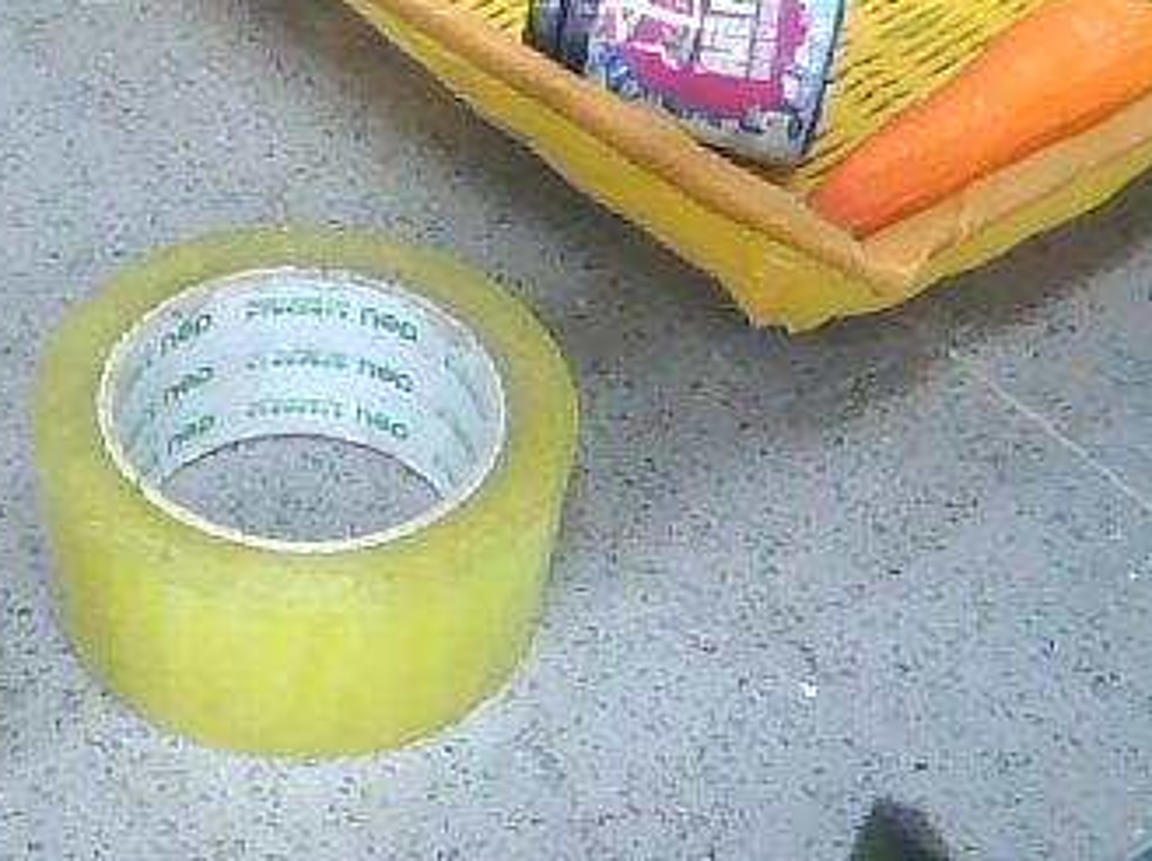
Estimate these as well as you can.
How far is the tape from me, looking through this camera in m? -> ~0.318 m.
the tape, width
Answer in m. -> ~0.100 m.
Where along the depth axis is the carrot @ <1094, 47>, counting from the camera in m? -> ~0.446 m.
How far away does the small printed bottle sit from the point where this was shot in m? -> ~0.433 m.
